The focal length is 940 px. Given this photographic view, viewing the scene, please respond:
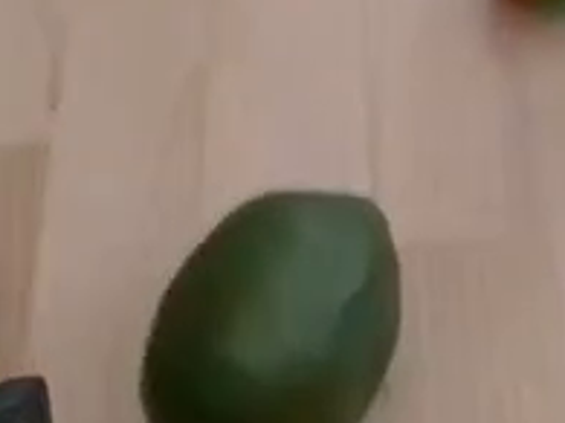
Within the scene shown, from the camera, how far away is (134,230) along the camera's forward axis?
26.6 centimetres

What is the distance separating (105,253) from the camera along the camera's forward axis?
263mm

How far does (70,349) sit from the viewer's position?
251 mm

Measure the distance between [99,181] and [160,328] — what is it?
86 millimetres

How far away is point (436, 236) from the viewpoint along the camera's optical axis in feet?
0.824

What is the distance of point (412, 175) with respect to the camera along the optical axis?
26.1 cm

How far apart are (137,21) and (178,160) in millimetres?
55

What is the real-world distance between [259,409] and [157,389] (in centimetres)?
2.3

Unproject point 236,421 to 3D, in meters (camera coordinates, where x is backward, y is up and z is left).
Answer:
(-0.197, -0.044, 0.010)

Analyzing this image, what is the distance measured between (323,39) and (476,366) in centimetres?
11.3

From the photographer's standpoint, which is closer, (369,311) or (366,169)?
(369,311)

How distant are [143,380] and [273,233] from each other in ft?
0.142

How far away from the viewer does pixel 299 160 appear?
0.269m

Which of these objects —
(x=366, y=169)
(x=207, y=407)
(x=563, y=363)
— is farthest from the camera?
(x=366, y=169)

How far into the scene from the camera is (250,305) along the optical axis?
193 millimetres

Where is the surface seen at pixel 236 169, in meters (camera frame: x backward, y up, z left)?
(-0.271, 0.012, 0.013)

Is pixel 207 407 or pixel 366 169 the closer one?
pixel 207 407

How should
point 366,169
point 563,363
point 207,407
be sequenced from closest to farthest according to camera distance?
point 207,407
point 563,363
point 366,169

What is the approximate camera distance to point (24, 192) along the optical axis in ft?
0.910

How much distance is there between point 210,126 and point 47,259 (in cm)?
6.0

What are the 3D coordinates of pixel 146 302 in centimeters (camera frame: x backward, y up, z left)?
(-25.4, -2.5, 3.6)

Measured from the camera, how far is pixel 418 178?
26.1 cm
